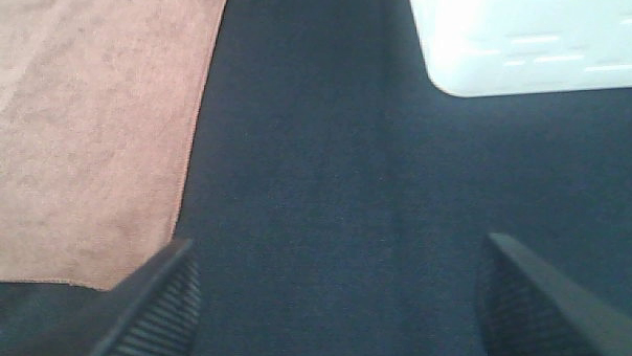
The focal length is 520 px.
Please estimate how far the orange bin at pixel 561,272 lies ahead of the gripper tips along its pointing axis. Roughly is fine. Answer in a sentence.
I don't see an orange bin.
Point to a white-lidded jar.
I'd need a view that shows the white-lidded jar, and this one doesn't.
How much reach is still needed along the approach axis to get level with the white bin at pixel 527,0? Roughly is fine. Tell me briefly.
27 centimetres ahead.
